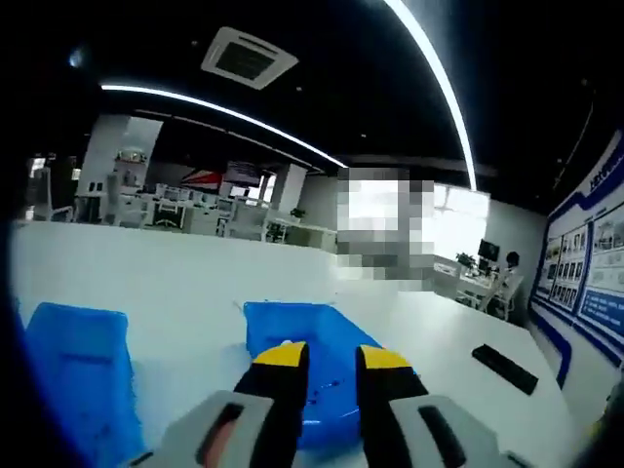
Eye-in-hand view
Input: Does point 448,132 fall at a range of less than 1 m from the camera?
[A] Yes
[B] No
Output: [B] No
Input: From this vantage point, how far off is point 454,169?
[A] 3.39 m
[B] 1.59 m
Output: [A] 3.39 m
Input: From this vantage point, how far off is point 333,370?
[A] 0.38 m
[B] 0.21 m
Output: [B] 0.21 m
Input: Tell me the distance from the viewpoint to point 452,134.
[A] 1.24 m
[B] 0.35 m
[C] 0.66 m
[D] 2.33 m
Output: [D] 2.33 m
